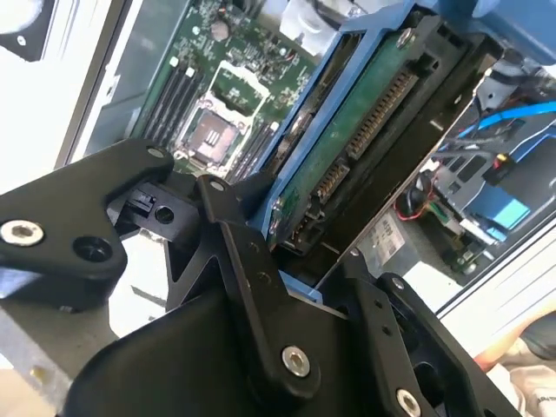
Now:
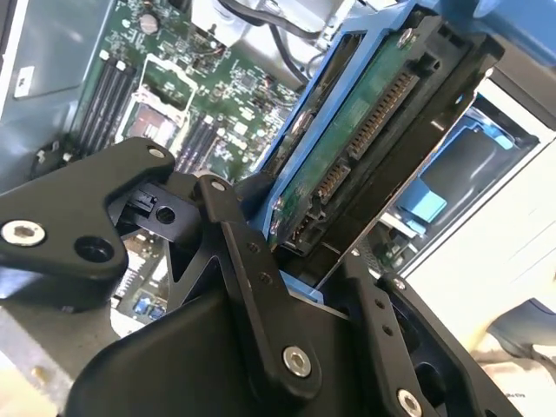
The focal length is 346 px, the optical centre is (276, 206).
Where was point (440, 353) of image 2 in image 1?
on the gripper
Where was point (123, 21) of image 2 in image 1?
[194, 28]
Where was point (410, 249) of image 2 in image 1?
[485, 256]
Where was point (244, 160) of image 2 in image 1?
hidden
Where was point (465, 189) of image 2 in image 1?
[545, 197]
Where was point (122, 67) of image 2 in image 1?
[190, 73]
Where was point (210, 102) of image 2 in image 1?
[275, 108]
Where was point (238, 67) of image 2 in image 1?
[305, 73]
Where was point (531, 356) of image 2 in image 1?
out of view
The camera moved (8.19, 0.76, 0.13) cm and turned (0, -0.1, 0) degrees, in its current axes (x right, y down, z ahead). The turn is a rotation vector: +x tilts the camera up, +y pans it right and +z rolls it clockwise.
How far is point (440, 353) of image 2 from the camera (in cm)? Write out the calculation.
Match in image 1: it moves with the camera, so can't triangulate
Depth by eye ≈ 9.8 cm
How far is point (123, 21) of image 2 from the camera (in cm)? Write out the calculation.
Match in image 1: (194, 28)
Lens distortion: small
Without the rotation = (194, 28) rotated by (0, 0.1, 0) degrees = (195, 28)
Parallax in x = 195 - 123 = 72 px
Pixels from centre = 195 - 276 = -81 px
Depth = (focal length * move right - pixels from centre * move ahead) / parallax = (346 * 8.19 - (-81) * 0.13) / 72 = (2833.74 - (-10.53)) / 72 = 2844.27 / 72 = 39.5 cm
